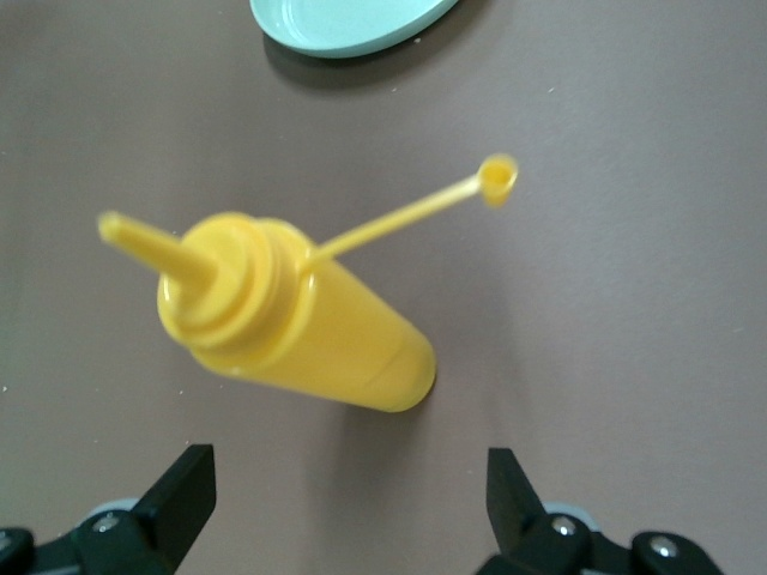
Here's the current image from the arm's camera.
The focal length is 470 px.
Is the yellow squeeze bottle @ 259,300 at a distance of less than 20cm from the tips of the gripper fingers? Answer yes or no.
yes

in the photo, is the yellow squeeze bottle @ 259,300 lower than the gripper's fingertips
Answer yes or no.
No.

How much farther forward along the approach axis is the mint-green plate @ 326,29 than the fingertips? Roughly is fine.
Estimated 8in.

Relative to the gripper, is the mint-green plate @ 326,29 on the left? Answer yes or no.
yes

